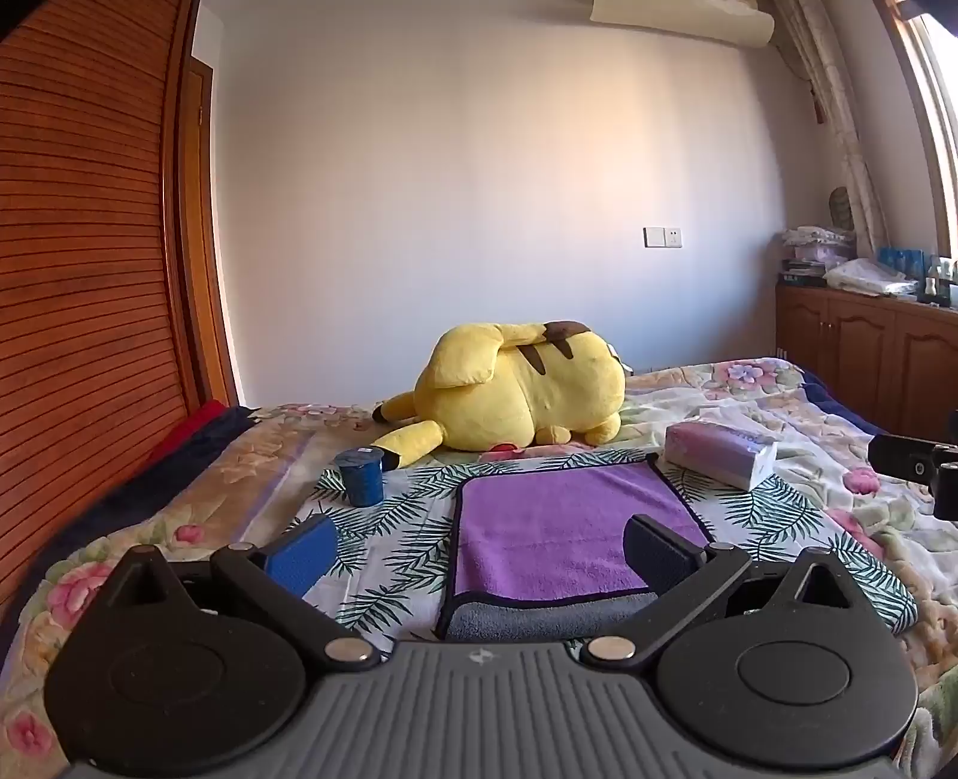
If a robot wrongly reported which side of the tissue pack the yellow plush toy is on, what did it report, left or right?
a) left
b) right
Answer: b) right
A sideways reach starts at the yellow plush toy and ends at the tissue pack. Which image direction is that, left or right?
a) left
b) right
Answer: b) right
